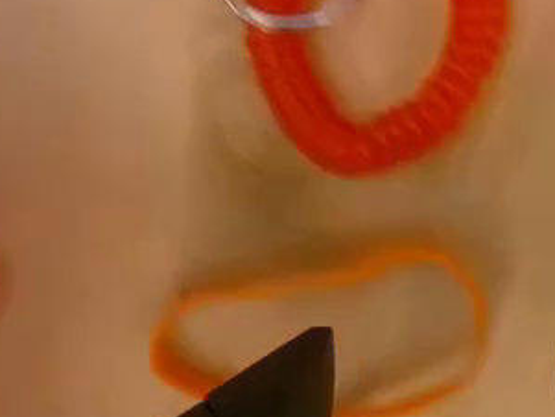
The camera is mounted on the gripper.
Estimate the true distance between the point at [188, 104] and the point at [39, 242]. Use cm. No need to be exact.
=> 5 cm
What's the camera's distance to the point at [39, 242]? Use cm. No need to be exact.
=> 14 cm
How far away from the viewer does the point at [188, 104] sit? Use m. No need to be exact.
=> 0.12 m
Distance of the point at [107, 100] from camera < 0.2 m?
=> yes
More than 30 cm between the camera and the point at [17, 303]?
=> no
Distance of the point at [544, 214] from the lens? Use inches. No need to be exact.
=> 4 in
